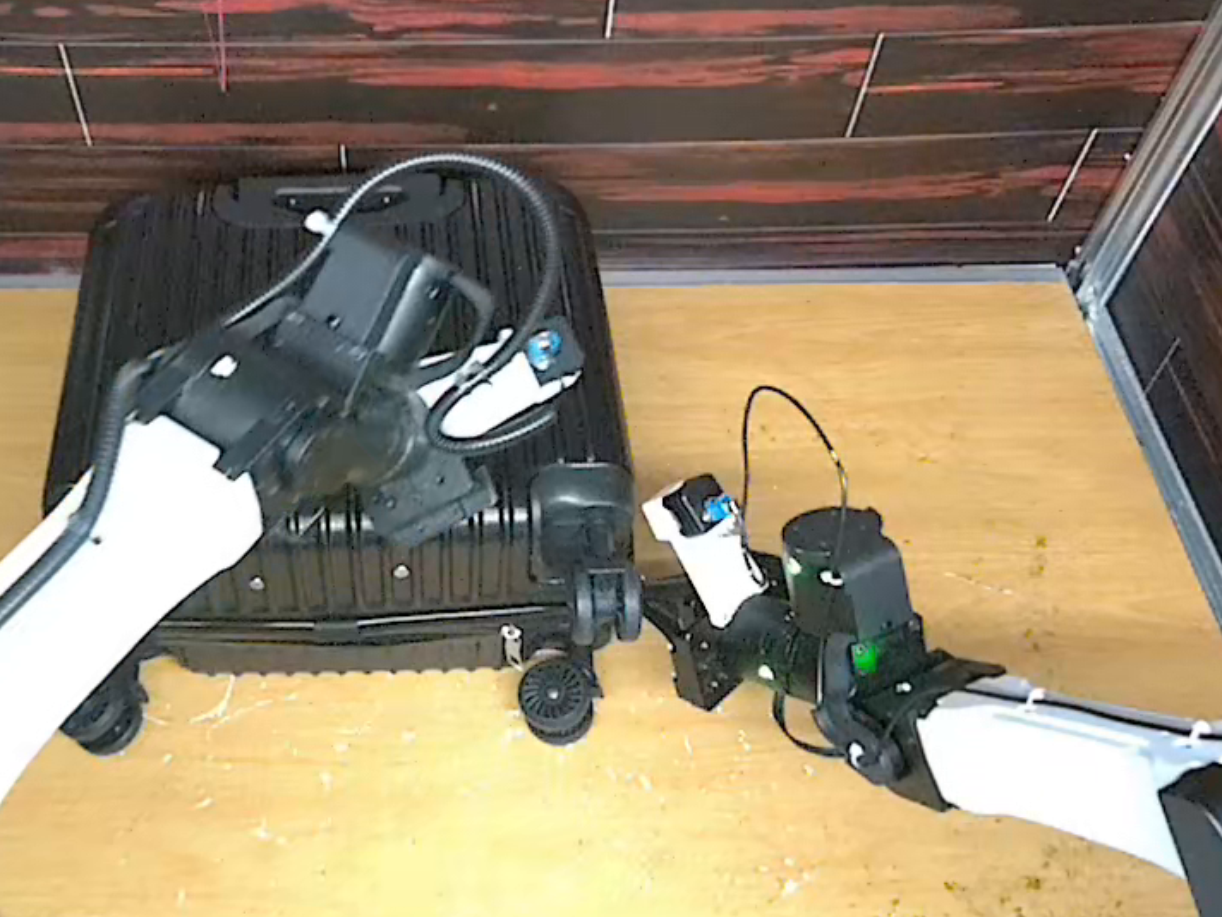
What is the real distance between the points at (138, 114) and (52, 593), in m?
0.703
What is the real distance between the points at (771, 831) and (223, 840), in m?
0.386
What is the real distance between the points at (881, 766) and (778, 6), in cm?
59.5
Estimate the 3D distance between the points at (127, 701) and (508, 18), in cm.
60.6
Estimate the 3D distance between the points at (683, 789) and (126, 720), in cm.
40.6
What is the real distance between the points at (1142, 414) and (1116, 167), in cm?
23.3
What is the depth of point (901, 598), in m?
0.720
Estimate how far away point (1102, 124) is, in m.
1.126
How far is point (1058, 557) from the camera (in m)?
1.029
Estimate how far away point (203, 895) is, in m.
0.868
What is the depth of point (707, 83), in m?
1.071
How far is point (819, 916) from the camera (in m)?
0.860
